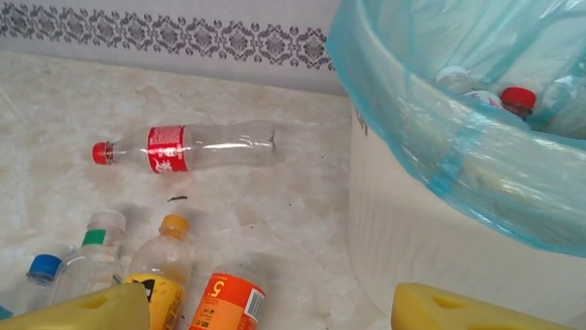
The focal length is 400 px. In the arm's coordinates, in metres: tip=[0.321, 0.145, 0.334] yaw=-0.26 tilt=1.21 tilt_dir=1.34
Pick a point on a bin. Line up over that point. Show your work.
Bin: pixel (420, 229)
Spot straight below the gripper: below the picture
Offset right in the picture ≈ 0.087 m
Offset up in the picture ≈ 0.098 m
Picture right, in the arm's axes = (cos(yaw), sin(yaw)) = (cos(-0.26), sin(-0.26)) = (0.966, -0.257)
Picture up, in the arm's axes = (-sin(yaw), cos(yaw)) = (0.257, 0.966)
Move = offset right * picture right + offset up * picture up = 0.087 * (0.966, -0.257) + 0.098 * (0.257, 0.966) = (0.109, 0.072) m
Target = tip + move = (0.321, 0.145) + (0.109, 0.072) = (0.430, 0.217) m
Distance to move = sqrt(0.109^2 + 0.072^2) = 0.131 m
Lined up before the move (within 0.02 m)? 0.131 >= 0.02, so no
